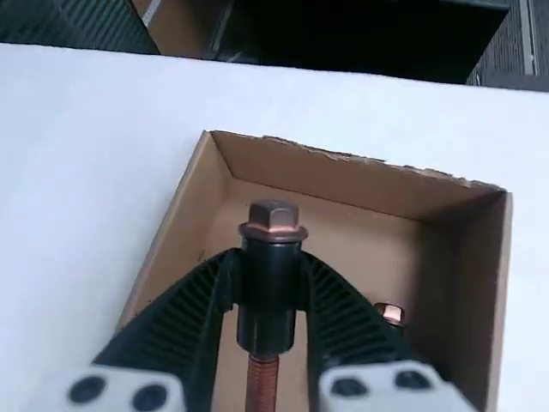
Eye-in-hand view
1. The surface at (27,205) — depth?
Maybe 268 mm.
2. Between the surface at (539,14) and the surface at (300,250), which is at greater depth?
That would be the surface at (539,14).
3. How much farther away does the surface at (249,174) sit than the surface at (162,368)?
Approximately 175 mm.
4. distance from camera to the surface at (338,385)?
Maybe 75 mm.
5. Measure how far the surface at (249,174) and the surface at (338,385) are from each other.
Looks like 190 mm.
6. Straight-line distance, the surface at (503,196) to the surface at (162,368)?
Estimated: 178 mm.
7. The surface at (503,196): more than 100 mm from the lens or not?
Yep.
